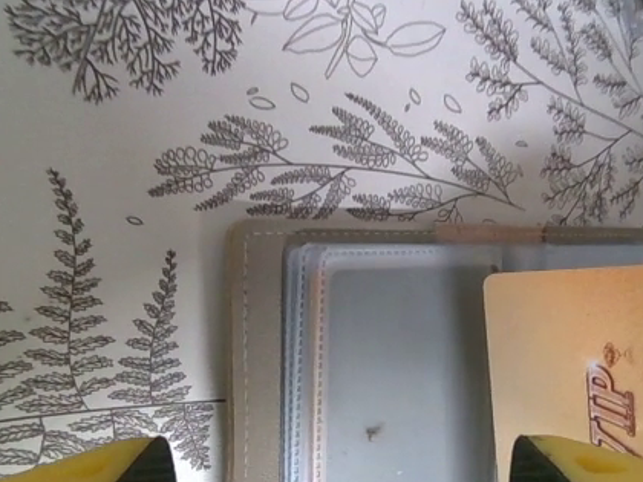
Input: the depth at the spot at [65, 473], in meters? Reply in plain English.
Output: The spot at [65, 473] appears at a camera distance of 0.077 meters.
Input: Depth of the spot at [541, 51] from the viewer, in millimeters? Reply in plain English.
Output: In camera coordinates, the spot at [541, 51] has a depth of 183 millimeters.
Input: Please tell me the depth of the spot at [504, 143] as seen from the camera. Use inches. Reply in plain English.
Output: The spot at [504, 143] sits 7.0 inches from the camera.
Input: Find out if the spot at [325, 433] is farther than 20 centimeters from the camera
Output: nope
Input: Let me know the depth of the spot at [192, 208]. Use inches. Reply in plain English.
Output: The z-distance from the camera to the spot at [192, 208] is 5.2 inches.
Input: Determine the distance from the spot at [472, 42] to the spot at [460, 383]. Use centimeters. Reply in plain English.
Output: In the real scene, the spot at [472, 42] and the spot at [460, 383] are separated by 9.5 centimeters, point to point.
